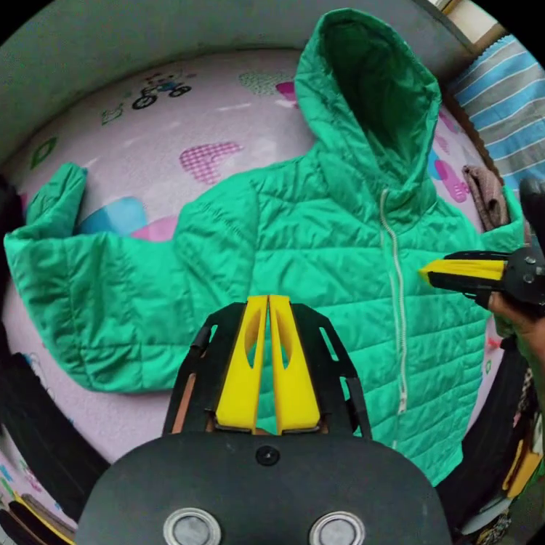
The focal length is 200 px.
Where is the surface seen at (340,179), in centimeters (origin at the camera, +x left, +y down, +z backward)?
(-8.2, -11.4, -23.1)

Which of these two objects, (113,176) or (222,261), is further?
(113,176)

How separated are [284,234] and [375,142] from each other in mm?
239

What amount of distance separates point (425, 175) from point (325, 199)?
20.4 cm

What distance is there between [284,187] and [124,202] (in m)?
0.215

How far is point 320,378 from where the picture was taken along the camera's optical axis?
0.233 feet

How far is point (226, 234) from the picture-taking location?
0.626ft

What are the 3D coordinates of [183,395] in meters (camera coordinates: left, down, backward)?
(0.033, 0.044, -0.061)

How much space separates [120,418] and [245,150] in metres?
0.411

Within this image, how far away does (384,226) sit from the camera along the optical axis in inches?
10.56

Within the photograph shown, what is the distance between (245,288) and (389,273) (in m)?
0.184

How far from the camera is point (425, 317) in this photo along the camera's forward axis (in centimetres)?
24.2

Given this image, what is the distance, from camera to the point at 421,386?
224 millimetres

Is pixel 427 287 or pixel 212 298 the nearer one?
pixel 212 298

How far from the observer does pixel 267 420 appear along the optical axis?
0.180 metres

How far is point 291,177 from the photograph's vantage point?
0.787ft

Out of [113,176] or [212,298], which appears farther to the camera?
[113,176]

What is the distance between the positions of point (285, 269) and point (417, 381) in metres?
0.256

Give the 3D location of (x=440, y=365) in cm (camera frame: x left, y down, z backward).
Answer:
(-27.1, 13.4, -23.5)

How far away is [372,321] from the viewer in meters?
0.218

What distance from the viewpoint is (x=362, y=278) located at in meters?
0.222
